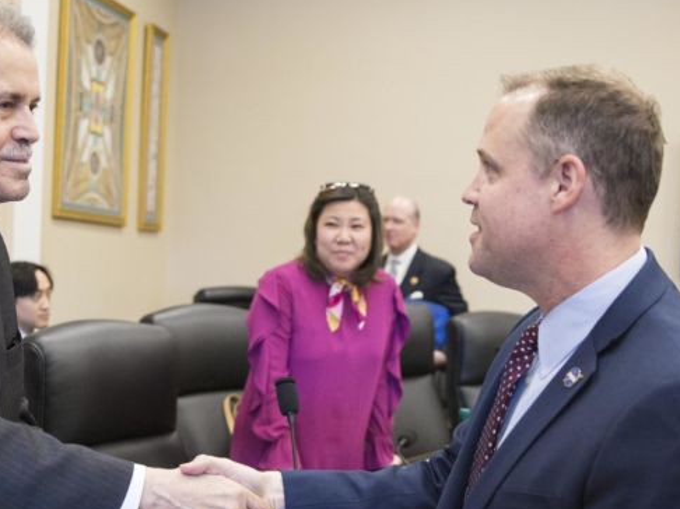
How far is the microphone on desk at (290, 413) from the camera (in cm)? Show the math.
Edges: (284, 377), (299, 469)
Physical size ≈ 19.7 cm
Size in pixels = √((299 - 284)² + (469 - 377)²) = 93 px
Focal length ≈ 1010 px
Depth = focal length × physical size / size in pixels = 1010 × 19.7 / 93 = 213.9 cm
